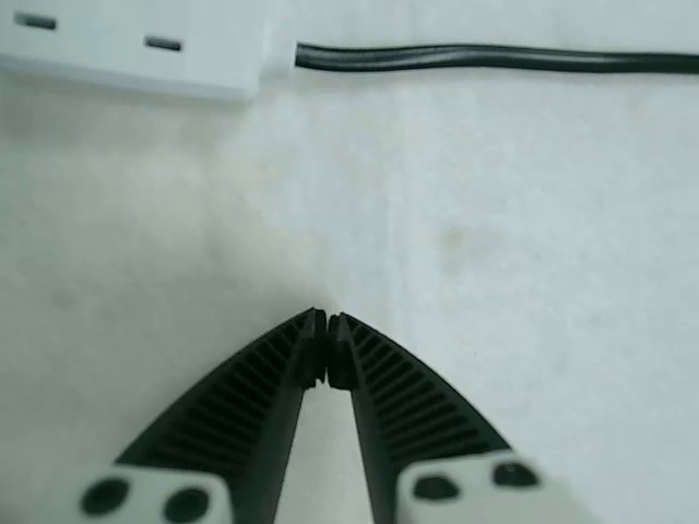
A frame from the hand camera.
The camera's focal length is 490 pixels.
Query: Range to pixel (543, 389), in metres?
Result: 0.178
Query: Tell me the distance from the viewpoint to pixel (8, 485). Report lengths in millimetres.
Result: 149
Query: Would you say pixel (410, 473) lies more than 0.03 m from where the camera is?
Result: yes
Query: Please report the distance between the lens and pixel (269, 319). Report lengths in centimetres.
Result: 15.6
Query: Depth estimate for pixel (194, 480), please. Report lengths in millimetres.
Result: 74
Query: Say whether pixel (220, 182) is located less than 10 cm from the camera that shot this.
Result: no
